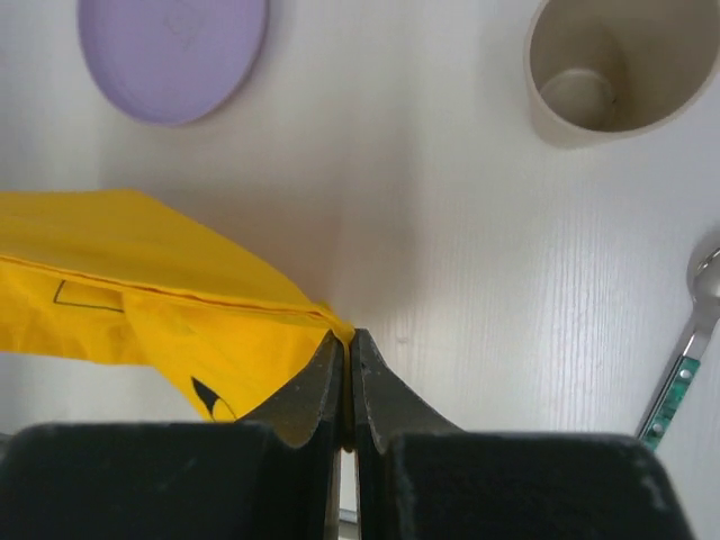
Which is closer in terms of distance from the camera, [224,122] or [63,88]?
[224,122]

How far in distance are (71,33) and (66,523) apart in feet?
1.869

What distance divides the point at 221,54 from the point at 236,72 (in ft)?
0.081

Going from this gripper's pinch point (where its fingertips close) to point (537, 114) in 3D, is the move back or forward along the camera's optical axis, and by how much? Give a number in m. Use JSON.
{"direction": "forward", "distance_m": 0.127}

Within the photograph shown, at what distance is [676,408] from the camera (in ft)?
1.077

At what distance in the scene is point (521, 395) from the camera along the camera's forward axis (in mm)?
365

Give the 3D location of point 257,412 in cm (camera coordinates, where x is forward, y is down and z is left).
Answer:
(7.8, 2.5, 1.8)

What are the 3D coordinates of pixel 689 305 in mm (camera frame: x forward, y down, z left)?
(323, 23, -244)

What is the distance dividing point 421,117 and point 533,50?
0.426ft

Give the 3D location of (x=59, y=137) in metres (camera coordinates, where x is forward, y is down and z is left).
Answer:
(0.469, -0.146, 0.324)

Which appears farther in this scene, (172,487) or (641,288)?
(641,288)

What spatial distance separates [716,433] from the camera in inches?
12.89

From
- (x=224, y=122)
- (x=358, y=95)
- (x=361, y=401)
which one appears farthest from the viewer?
(x=224, y=122)

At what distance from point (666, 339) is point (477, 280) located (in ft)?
0.478

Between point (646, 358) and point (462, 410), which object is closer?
point (646, 358)

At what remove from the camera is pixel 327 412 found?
8.0 centimetres

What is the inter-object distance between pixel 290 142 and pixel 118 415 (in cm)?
36.1

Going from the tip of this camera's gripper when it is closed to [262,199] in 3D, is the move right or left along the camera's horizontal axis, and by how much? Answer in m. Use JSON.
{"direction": "left", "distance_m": 0.087}

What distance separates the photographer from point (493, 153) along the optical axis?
349 millimetres

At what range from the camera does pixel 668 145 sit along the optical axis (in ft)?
1.031

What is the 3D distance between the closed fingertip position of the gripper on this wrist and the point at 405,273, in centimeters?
23.6

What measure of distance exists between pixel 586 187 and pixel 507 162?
0.061 m

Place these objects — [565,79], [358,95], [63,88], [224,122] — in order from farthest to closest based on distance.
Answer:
[63,88] > [224,122] > [358,95] > [565,79]

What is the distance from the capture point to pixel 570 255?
0.342m

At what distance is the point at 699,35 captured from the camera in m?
0.214

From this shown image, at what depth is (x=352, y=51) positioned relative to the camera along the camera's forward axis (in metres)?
0.370

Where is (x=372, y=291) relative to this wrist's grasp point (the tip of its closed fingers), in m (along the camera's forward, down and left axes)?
(0.241, -0.004, -0.015)
